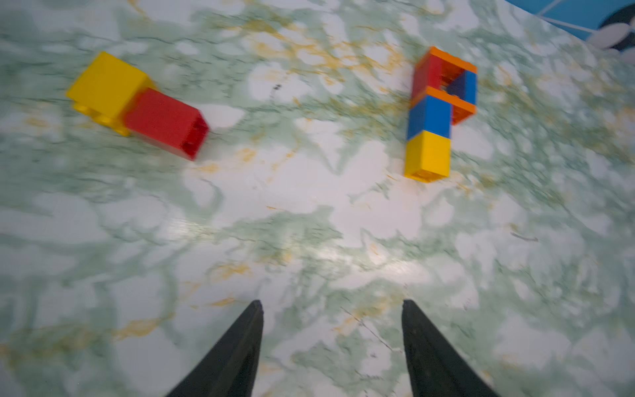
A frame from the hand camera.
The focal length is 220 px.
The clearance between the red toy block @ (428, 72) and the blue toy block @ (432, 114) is 1.2 cm.
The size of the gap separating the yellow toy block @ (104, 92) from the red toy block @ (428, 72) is 24.6 cm.
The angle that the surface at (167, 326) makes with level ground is 0 degrees.
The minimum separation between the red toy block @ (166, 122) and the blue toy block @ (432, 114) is 19.9 cm.
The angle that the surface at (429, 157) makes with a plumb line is 86 degrees.
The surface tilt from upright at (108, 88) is 88 degrees.
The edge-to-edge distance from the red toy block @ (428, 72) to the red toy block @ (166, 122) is 21.7 cm.
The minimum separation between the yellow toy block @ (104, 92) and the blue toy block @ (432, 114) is 23.3 cm.
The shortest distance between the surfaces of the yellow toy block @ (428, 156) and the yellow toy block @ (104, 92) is 22.7 cm.
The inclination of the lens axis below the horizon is 75 degrees.
